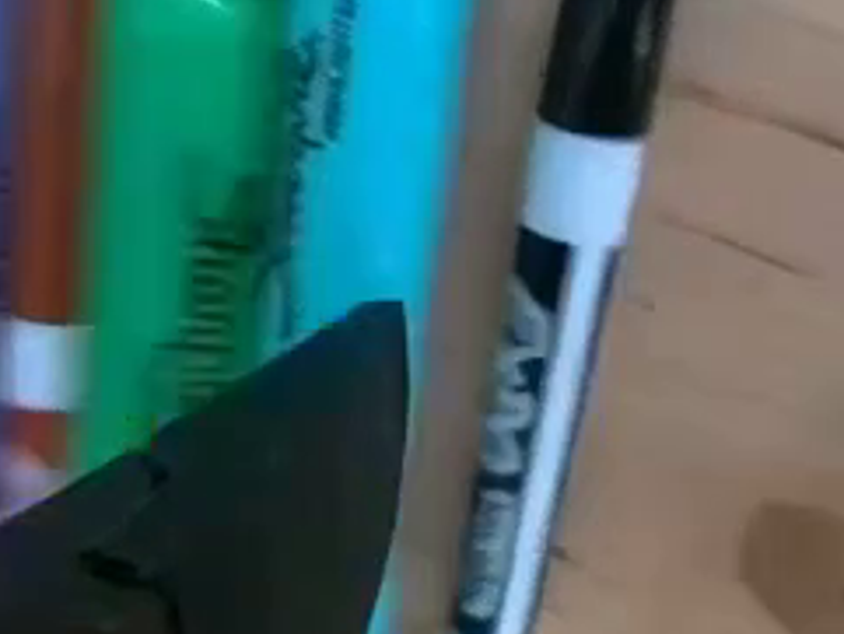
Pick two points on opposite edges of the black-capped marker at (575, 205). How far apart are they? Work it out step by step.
True size ≈ 1.1 cm
Edge pixels: (524, 195), (631, 216)
Size in pixels = sqrt((631 - 524)^2 + (216 - 195)^2) = 109 px
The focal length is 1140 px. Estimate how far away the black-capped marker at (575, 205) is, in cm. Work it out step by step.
Distance from the camera = focal length * true size / size in pixels = 1140 * 1.1 / 109 = 11.5 cm
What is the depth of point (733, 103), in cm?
12.1
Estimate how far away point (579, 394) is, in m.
0.122
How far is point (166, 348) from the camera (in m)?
0.117
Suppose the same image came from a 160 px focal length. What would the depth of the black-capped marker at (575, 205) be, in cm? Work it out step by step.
Distance from the camera = focal length * true size / size in pixels = 160 * 1.1 / 109 = 1.6 cm
